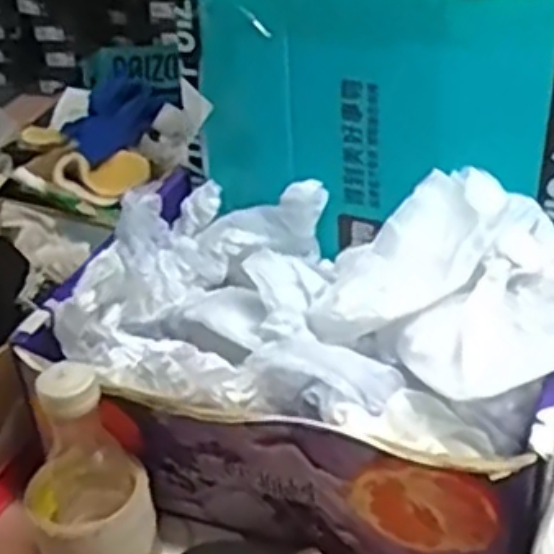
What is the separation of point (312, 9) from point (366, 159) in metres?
0.138

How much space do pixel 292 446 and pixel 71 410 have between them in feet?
0.501

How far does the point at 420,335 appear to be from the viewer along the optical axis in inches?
26.72

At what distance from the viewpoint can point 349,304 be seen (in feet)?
2.278

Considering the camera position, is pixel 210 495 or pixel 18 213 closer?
pixel 210 495

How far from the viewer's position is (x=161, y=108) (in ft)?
3.694

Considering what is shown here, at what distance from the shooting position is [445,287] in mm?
692

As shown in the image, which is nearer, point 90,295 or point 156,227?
point 90,295

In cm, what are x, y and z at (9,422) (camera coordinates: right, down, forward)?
(-22.2, 12.1, 78.4)

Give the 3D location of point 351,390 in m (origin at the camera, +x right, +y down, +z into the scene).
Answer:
(0.052, 0.080, 0.667)

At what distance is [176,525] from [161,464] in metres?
0.086

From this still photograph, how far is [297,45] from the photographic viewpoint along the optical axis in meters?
0.828

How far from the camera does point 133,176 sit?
106.4 centimetres

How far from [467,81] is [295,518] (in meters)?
0.372

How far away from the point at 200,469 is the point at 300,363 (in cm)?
13.0

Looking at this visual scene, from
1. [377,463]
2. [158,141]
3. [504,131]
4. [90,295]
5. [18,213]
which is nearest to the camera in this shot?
[377,463]

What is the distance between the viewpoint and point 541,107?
765 mm

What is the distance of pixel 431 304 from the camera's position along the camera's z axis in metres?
0.690

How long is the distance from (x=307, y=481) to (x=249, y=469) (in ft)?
0.140

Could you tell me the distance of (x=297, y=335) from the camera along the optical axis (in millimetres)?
690

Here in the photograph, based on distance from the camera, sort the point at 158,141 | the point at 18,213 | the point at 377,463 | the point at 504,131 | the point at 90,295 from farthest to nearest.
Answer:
the point at 158,141
the point at 18,213
the point at 504,131
the point at 90,295
the point at 377,463

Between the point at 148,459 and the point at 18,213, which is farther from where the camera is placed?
the point at 18,213

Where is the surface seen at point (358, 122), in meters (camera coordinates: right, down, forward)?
(0.070, -0.134, 0.834)
